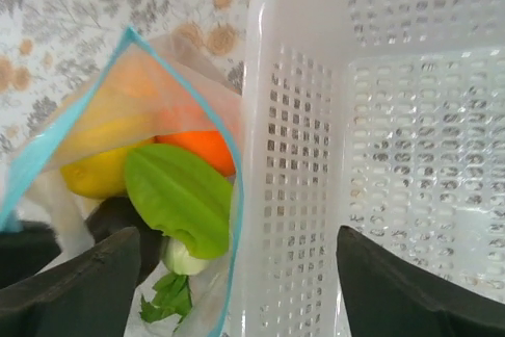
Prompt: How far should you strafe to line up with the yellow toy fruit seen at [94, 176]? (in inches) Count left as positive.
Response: 4.0

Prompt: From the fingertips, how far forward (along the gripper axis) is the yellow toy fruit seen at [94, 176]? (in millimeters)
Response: 104

